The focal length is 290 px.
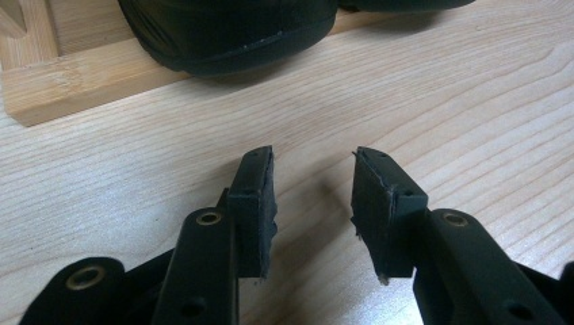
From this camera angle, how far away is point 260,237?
73 millimetres

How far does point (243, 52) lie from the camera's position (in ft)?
0.33

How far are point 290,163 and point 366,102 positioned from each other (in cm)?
4.6

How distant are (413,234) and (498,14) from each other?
16.3 centimetres

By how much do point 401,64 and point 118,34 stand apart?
131 millimetres

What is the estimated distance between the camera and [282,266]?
103 mm

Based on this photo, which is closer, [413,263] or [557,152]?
[413,263]

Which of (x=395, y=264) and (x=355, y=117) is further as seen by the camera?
(x=355, y=117)

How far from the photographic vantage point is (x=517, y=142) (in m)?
0.13

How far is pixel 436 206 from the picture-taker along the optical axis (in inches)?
4.58

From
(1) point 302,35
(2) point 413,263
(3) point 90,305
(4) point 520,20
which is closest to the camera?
(3) point 90,305

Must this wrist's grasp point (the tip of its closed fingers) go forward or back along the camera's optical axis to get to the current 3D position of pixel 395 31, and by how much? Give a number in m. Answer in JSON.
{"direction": "forward", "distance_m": 0.038}

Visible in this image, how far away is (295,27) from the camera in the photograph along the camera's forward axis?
10.0cm

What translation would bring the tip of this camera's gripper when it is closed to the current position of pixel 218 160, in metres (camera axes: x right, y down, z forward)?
(-0.037, -0.008, 0.002)

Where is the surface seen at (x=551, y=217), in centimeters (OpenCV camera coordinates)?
(10.8, 2.2, 11.9)

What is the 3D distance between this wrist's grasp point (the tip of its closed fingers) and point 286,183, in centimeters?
1.0

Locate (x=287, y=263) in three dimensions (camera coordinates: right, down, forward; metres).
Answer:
(0.000, 0.035, 0.103)

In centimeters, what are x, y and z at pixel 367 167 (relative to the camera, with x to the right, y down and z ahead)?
(2.3, 0.1, 8.5)

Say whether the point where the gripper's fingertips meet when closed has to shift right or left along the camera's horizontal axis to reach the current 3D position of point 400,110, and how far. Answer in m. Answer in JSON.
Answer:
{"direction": "right", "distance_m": 0.042}

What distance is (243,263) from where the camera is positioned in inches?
2.91

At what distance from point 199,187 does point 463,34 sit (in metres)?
0.16

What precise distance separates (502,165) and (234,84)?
0.12 m

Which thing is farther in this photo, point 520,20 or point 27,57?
point 520,20

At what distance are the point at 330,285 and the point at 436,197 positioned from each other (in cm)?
5.6

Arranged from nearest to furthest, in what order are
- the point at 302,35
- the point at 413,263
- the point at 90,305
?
the point at 90,305 → the point at 413,263 → the point at 302,35

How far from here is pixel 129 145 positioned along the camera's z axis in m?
0.12

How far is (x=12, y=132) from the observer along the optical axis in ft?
0.37
